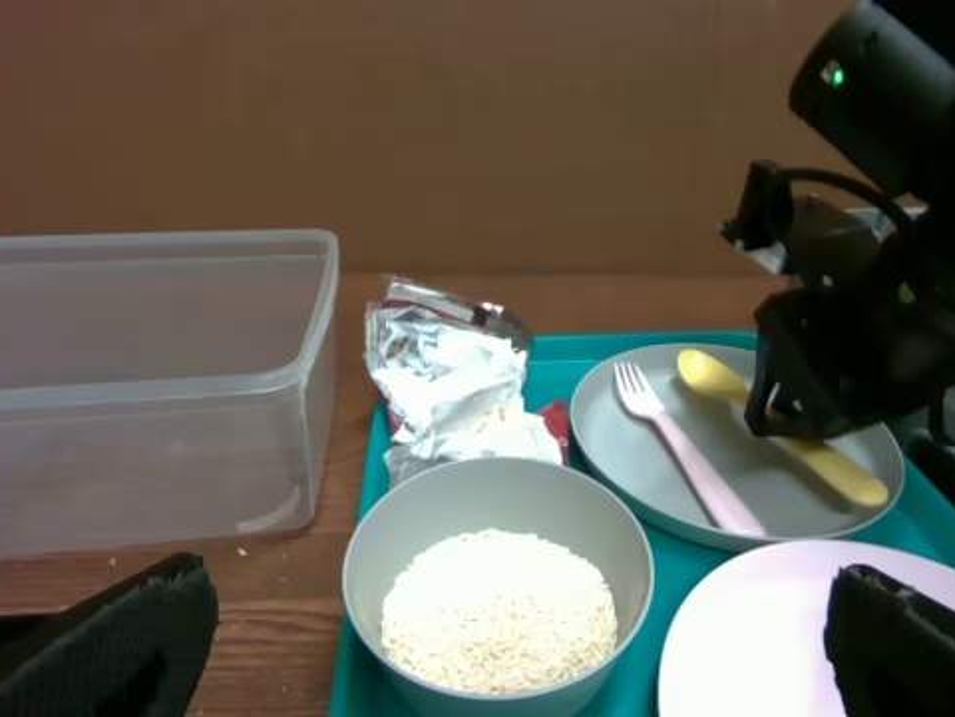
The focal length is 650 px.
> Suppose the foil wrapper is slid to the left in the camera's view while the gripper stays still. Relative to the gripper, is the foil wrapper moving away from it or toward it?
Away from it.
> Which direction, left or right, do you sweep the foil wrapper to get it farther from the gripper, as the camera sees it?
Left.
